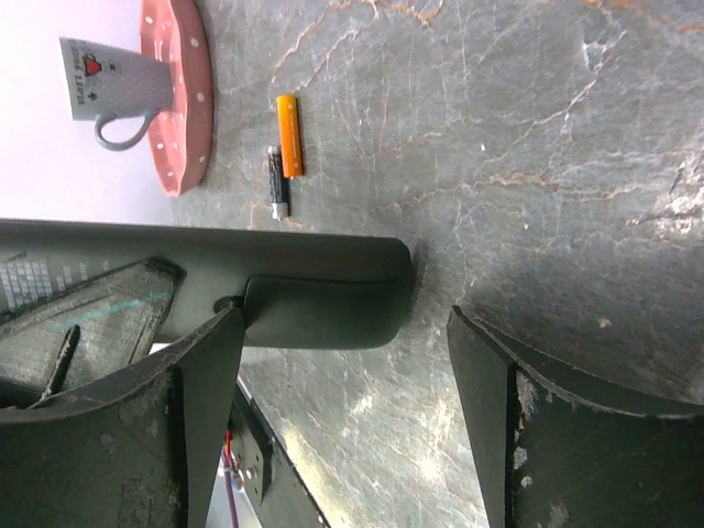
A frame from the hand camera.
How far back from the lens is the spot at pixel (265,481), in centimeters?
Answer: about 35.2cm
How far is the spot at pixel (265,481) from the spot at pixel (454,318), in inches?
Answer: about 11.2in
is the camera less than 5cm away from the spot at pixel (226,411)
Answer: no
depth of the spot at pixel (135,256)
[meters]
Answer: about 0.147m
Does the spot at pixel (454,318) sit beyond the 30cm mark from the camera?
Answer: no
